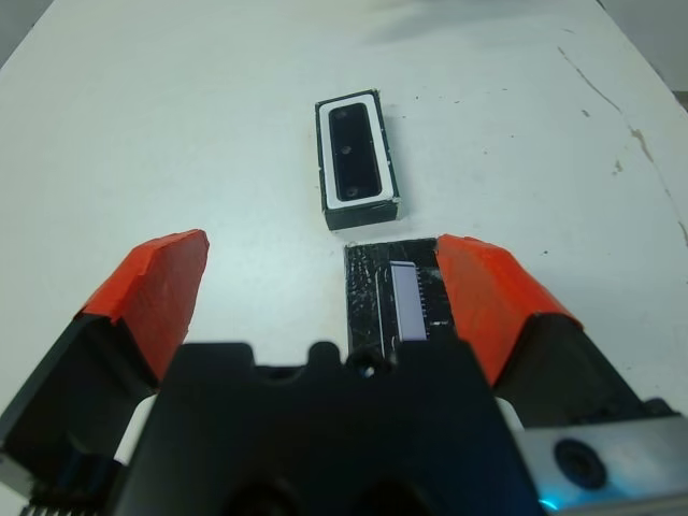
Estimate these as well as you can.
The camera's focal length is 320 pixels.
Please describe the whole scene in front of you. A scuffed white surface fills most of the view, with a crack-like mark on its right side. A dark green box-shaped object with a white-bordered black top sits near the middle, and a flat-looking black object with a pale strip lies closer to me, partly hidden by my gripper. My black gripper with its orange-red fingertips is open at the bottom of the view.
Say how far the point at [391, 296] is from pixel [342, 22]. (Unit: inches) about 12.1 inches
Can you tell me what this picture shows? It shows my open gripper with orange-red fingertips over a white surface, with two dark rectangular objects in view.
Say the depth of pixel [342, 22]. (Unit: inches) about 12.7 inches
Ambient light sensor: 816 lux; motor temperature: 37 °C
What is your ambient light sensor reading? My ambient light sensor reads 816 lux.
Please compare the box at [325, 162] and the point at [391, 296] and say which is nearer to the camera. the point at [391, 296]
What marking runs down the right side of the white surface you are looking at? A thin, brownish crack-like line
